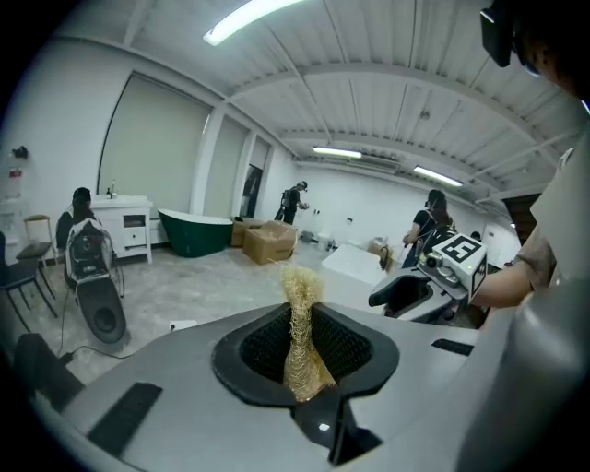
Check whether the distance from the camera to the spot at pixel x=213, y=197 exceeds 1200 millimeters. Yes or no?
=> yes
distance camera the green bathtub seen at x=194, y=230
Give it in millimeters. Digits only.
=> 1674
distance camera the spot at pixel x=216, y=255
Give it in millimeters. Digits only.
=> 2098
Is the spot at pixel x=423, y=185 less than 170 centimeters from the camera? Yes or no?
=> no
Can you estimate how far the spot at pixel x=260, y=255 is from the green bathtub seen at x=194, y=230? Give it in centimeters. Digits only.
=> 105.9
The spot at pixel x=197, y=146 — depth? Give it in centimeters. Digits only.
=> 188.5
